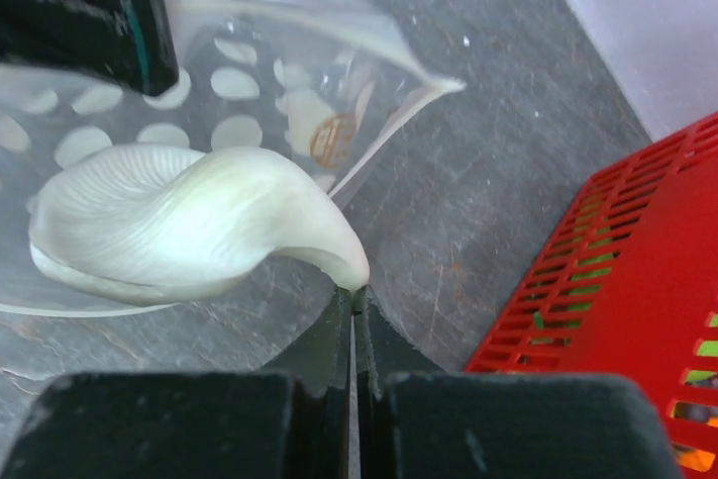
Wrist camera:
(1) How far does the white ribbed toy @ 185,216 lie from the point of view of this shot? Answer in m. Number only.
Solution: 0.099
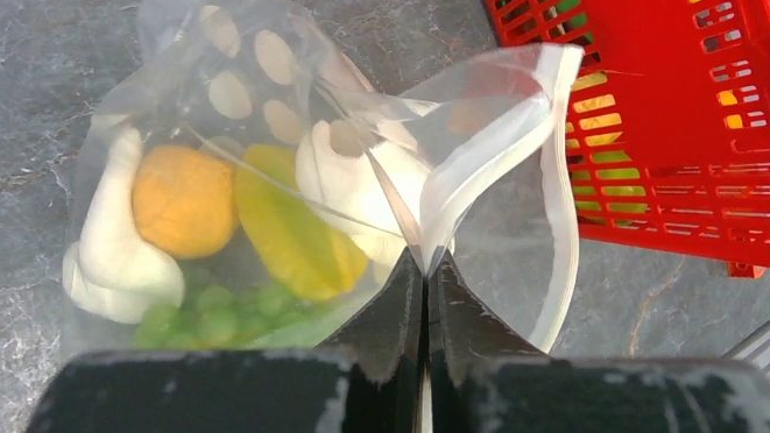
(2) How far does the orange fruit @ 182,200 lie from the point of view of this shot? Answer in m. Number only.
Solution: 0.288
